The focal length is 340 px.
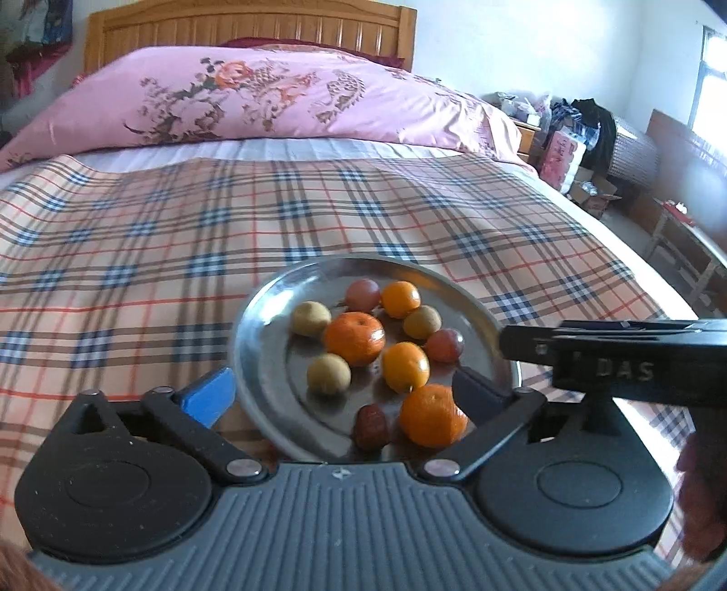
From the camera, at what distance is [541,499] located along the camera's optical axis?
4.4 centimetres

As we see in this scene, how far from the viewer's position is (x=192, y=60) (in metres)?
0.639

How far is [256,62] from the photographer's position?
0.714 meters

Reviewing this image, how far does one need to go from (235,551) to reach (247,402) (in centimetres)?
15.3

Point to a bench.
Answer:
[702, 239]

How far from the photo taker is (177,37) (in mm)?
1321

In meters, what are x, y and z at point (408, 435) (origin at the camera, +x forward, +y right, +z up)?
(0.194, 0.039, -0.092)

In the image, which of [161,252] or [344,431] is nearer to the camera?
[344,431]

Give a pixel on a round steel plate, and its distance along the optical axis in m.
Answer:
(263,328), 0.252 m

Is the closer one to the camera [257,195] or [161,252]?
[161,252]

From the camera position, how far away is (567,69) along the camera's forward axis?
189.0cm

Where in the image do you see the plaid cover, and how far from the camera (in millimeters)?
[136,254], 331 millimeters

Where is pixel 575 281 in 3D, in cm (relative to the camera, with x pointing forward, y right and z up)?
(34.2, 27.8, 0.8)

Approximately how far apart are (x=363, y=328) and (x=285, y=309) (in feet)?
0.234

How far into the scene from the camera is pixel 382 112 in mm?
804

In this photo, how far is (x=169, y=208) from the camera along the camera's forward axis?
41.7 centimetres

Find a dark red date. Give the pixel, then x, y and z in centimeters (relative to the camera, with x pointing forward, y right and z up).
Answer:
(371, 426), at (19.4, 1.6, -8.5)

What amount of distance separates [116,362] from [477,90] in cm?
249.0

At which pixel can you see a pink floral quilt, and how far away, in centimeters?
(255, 95), 67.8 centimeters

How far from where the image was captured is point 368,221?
414 mm

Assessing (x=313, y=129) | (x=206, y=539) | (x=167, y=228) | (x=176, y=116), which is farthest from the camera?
(x=313, y=129)

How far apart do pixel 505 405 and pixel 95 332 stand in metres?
0.308
